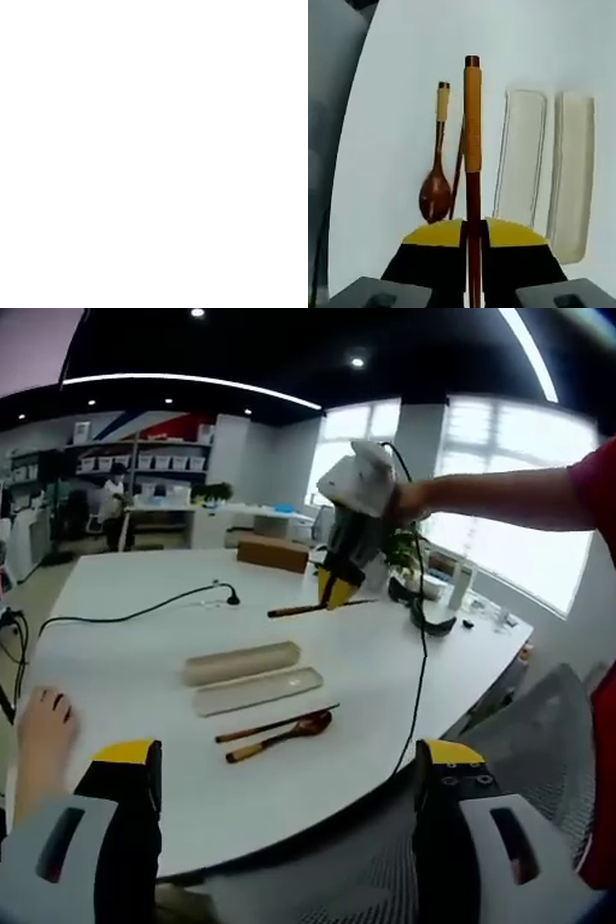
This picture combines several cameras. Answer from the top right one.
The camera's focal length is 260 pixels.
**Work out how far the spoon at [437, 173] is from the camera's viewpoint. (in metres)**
0.322m, roughly.

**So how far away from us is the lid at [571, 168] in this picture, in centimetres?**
Around 31.9cm.

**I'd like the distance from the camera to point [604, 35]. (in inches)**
Estimated at 13.8in.

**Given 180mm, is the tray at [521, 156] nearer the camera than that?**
No

